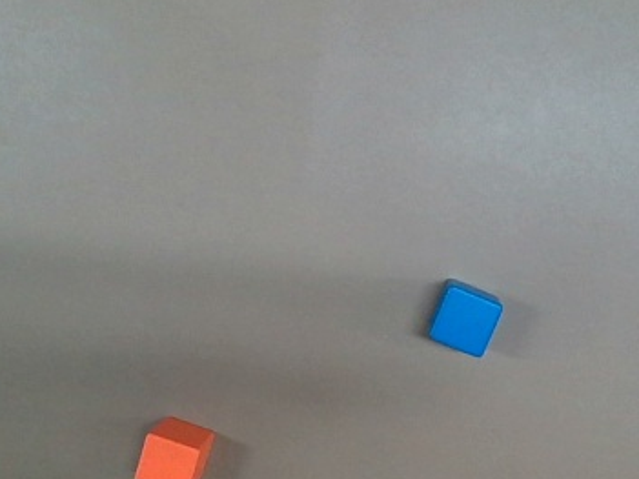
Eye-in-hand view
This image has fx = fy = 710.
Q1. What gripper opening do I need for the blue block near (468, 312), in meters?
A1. About 0.049 m

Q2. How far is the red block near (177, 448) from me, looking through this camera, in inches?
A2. About 24.7 in

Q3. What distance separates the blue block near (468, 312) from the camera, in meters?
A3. About 0.597 m

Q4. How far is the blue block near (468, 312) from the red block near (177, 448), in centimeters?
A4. About 28.6 cm

